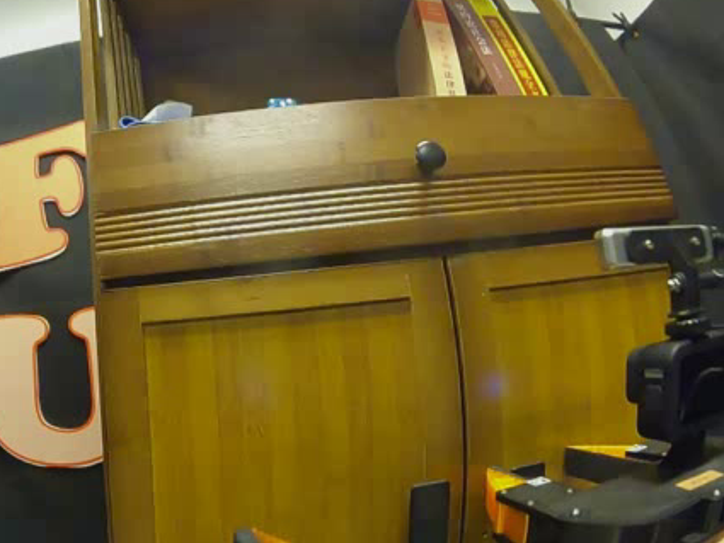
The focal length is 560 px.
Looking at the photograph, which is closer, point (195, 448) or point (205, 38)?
point (195, 448)

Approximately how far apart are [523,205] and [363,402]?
0.808 feet

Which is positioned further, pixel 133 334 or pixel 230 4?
pixel 230 4

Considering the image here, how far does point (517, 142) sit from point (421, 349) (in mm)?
246

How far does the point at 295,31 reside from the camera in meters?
0.885

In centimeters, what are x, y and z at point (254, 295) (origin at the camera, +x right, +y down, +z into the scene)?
(-8.4, 2.1, 42.1)

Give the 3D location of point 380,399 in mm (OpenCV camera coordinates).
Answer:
(20, 111, 427)

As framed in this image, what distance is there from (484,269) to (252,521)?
29.8 centimetres

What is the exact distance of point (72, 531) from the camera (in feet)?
2.470

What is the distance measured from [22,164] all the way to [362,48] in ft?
2.342

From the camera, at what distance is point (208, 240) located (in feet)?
1.385

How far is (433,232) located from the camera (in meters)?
0.467

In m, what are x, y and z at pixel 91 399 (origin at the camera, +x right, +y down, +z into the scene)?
(-0.446, 0.252, 0.816)

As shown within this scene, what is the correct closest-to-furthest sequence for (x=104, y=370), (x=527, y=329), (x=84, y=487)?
(x=104, y=370) → (x=527, y=329) → (x=84, y=487)

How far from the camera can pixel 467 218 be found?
47.8 centimetres

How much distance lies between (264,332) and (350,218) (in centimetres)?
12.7

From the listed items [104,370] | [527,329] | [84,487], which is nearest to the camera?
[104,370]

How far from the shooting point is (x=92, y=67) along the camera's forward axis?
0.469m

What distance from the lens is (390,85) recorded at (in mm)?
941

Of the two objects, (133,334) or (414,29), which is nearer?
(133,334)

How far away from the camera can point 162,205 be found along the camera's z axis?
1.390ft

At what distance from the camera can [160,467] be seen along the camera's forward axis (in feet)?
1.217

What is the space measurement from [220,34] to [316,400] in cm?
74.3
